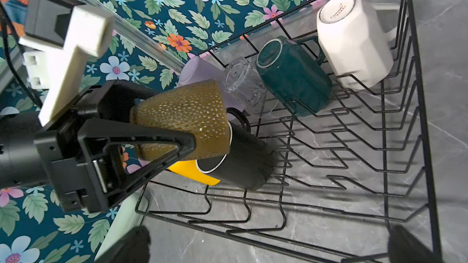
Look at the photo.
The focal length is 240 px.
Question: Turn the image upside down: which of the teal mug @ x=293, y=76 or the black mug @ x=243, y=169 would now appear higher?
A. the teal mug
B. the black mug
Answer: B

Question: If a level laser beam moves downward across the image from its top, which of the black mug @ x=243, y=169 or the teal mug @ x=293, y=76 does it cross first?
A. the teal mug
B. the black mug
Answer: A

